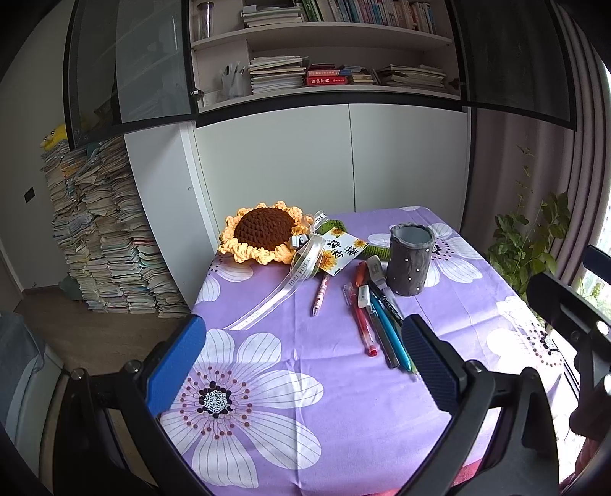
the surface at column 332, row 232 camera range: 47 centimeters
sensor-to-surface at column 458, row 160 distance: 76 centimeters
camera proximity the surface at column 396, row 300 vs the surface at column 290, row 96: the surface at column 396, row 300
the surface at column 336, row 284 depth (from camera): 39 centimeters
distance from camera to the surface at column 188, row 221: 74 centimeters
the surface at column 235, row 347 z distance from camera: 30 centimeters
